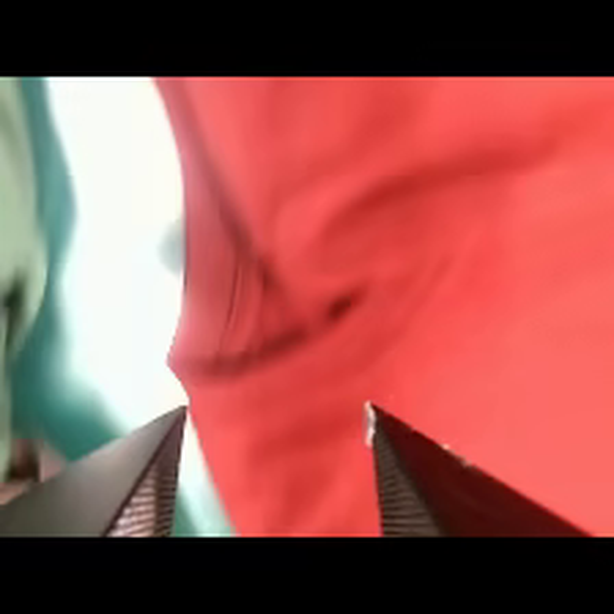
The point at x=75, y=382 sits 258 mm from the camera.
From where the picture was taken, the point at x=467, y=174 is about 248 mm away.
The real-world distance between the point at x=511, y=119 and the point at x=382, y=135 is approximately 48 mm.
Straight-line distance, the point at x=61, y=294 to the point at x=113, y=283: 20 mm.
